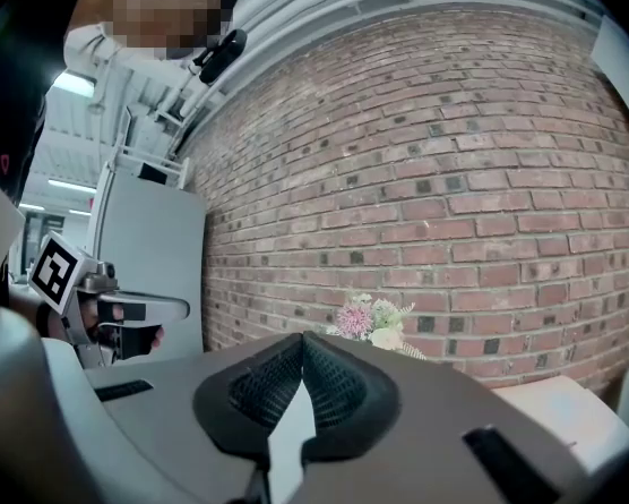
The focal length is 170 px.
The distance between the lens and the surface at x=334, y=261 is 53 cm.
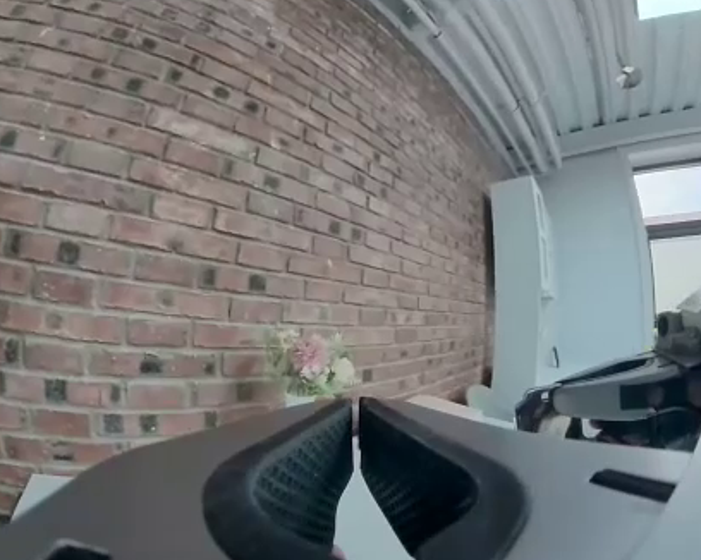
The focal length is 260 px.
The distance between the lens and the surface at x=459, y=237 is 127 cm.
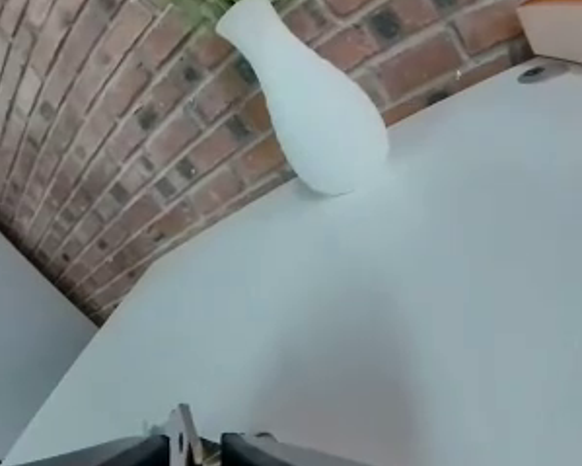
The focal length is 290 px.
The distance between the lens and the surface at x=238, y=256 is 37 cm.
